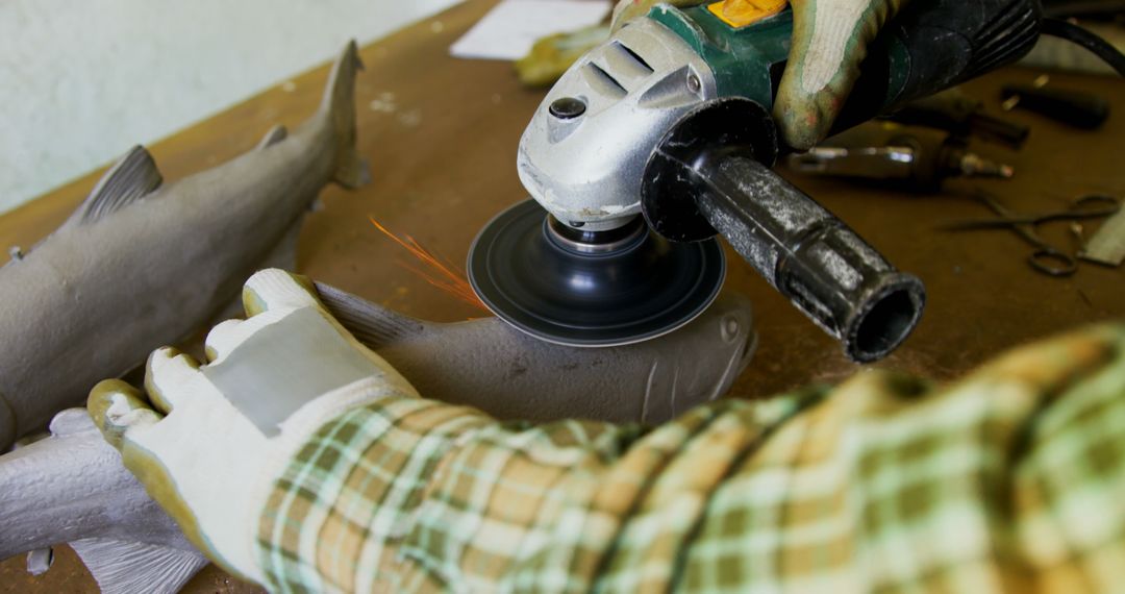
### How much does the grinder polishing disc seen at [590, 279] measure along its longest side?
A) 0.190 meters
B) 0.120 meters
B

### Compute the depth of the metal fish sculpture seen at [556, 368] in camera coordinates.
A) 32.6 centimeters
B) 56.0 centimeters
B

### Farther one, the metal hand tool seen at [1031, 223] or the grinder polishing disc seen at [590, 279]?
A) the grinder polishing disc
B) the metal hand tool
B

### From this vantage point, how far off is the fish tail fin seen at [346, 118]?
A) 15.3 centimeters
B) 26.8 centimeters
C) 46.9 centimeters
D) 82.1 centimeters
D

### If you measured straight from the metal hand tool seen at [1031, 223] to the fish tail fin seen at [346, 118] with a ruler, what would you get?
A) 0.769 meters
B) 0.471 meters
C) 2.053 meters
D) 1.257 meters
B

